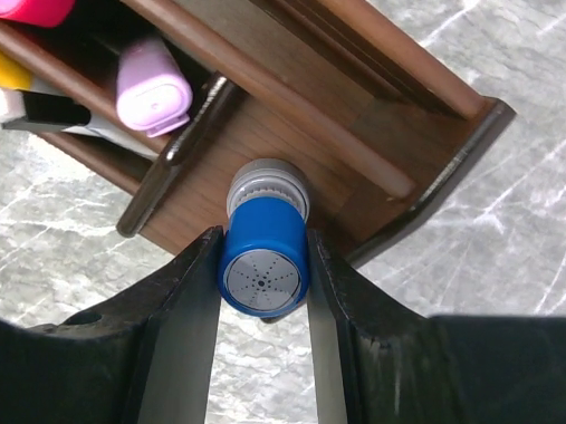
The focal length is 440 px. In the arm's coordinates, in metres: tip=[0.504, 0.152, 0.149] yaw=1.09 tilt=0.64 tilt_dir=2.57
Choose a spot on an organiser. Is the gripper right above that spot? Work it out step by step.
Organiser: pixel (309, 82)
Where the gripper would land: (263, 237)
Error right in the image ≈ 0.028 m
Error up in the image ≈ 0.050 m
Image right, in the arm's axes = (cos(yaw), sin(yaw)) = (cos(1.09), sin(1.09)) = (0.462, 0.887)
Image up, in the arm's axes = (-sin(yaw), cos(yaw)) = (-0.887, 0.462)
Move = error right × image right + error up × image up = 0.028 × (0.462, 0.887) + 0.050 × (-0.887, 0.462) = (-0.031, 0.048) m
Goal = tip + move = (0.504, 0.152) + (-0.031, 0.048) = (0.473, 0.200) m
Distance to move = √((-0.031)² + 0.048²) = 0.057 m
Lined up (within 0.02 m)? 0.057 ≥ 0.02, so no
